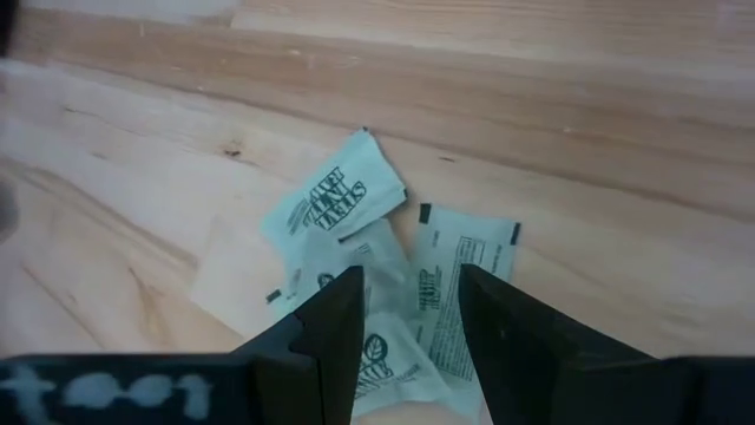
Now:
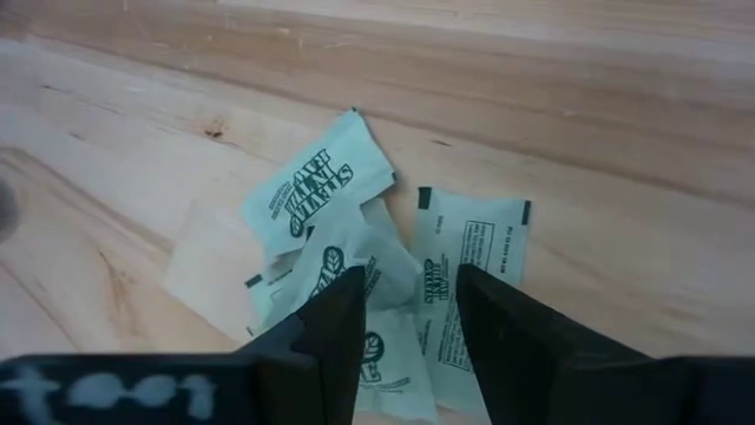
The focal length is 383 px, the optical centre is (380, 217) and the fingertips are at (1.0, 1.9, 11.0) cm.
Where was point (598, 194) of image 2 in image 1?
[593, 207]
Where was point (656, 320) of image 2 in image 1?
[652, 324]
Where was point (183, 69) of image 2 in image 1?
[199, 91]
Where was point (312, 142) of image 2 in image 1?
[326, 160]
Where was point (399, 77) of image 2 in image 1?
[407, 97]
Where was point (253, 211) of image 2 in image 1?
[272, 228]
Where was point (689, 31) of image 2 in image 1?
[680, 51]
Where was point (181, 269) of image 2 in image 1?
[206, 282]
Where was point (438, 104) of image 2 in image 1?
[444, 123]
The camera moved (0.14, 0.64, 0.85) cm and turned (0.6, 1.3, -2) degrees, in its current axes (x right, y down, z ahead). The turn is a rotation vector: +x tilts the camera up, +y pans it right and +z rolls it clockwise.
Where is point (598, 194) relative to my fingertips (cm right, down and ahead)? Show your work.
Match in image 1: (593, 207)
Lens distortion: small
Without the rotation = (593, 207) rotated by (-0.6, -1.3, 2) degrees = (582, 218)
Disparity in y = 218 - 194 = 24 px
Pixels from centre = 218 - 217 = 1 px
Depth = (focal length * move down - pixels from centre * move ahead) / disparity = (383 * 0.64 - 1 * 0.85) / 24 = (245.12 - 0.85) / 24 = 244.27 / 24 = 10.2 cm
Right of the camera = (x - centre x) * depth / focal length = (598 - 380) * 10.2 / 383 = 5.8 cm
Down from the camera = (y - centre y) * depth / focal length = (194 - 217) * 10.2 / 383 = -0.6 cm
From the fingertips = (right, down, depth) - fingertips = (5.8, -0.6, 10.2) - (1.0, 1.9, 11.0) = (4.8, -2.5, -0.8) cm
If I closed now, would that point be between the fingertips? no
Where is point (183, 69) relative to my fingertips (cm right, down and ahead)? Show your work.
Match in image 1: (199, 91)
Lens distortion: small
Without the rotation = (199, 91) rotated by (-0.6, -1.3, 2) degrees = (193, 88)
Disparity in y = 88 - 69 = 19 px
Pixels from centre = 88 - 217 = -129 px
Depth = (focal length * move down - pixels from centre * move ahead) / disparity = (383 * 0.64 - (-129) * 0.85) / 19 = (245.12 - (-109.65)) / 19 = 354.77 / 19 = 18.7 cm
Right of the camera = (x - centre x) * depth / focal length = (183 - 380) * 18.7 / 383 = -9.6 cm
Down from the camera = (y - centre y) * depth / focal length = (69 - 217) * 18.7 / 383 = -7.2 cm
From the fingertips = (right, down, depth) - fingertips = (-9.6, -7.2, 18.7) - (1.0, 1.9, 11.0) = (-10.6, -9.1, 7.7) cm
If I closed now, would that point be between the fingertips? no
